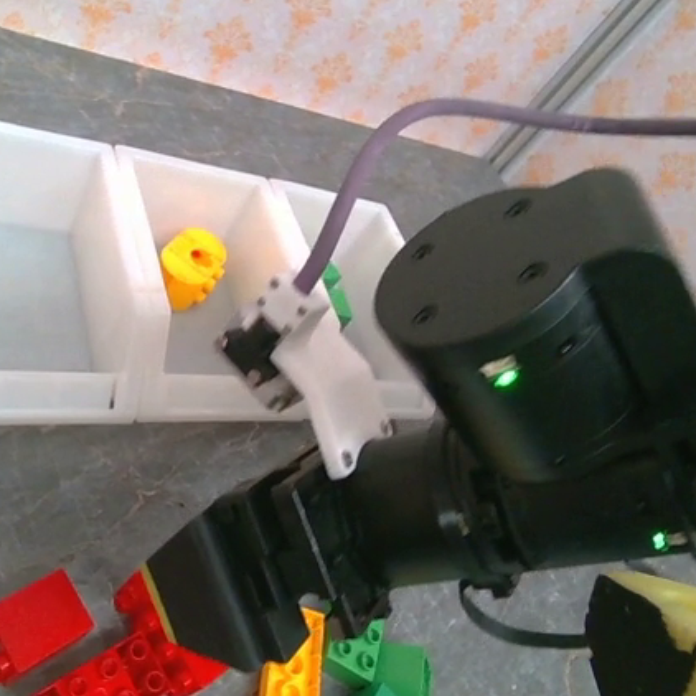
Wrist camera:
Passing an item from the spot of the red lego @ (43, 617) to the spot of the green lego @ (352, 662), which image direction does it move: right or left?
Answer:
right
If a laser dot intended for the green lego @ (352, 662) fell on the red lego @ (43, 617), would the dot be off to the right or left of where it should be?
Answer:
left
